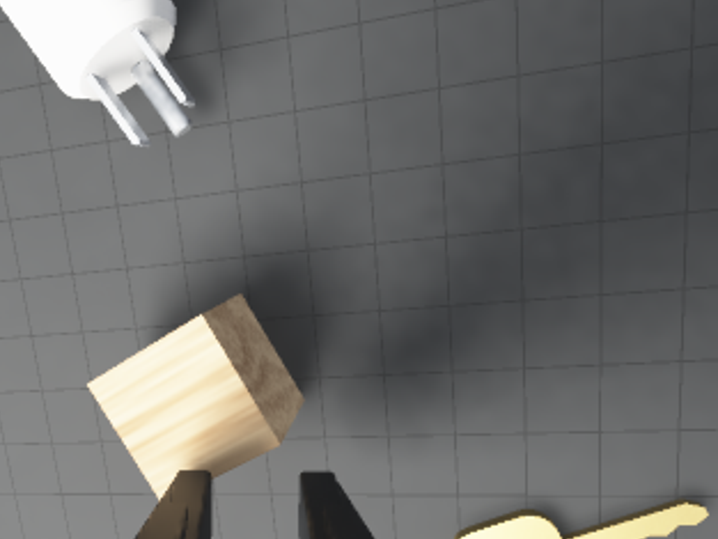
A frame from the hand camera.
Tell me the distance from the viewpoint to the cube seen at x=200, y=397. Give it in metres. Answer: 0.121 m
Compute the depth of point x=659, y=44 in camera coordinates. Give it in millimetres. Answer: 139 mm
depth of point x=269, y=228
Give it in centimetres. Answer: 14.8 cm
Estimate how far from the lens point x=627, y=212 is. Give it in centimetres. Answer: 14.3 cm
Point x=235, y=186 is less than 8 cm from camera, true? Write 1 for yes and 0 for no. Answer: 0
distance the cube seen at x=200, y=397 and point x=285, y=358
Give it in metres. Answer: 0.033 m
